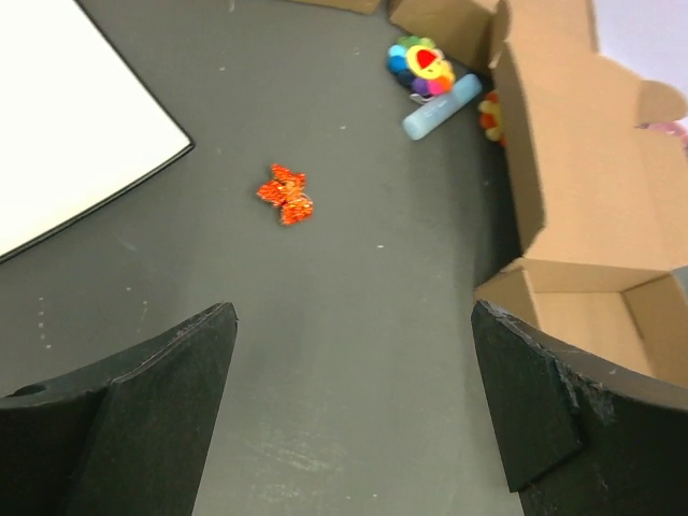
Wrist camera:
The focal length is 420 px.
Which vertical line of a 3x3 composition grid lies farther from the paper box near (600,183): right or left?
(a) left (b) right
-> a
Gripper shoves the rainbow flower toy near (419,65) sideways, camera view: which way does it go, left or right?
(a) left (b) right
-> b
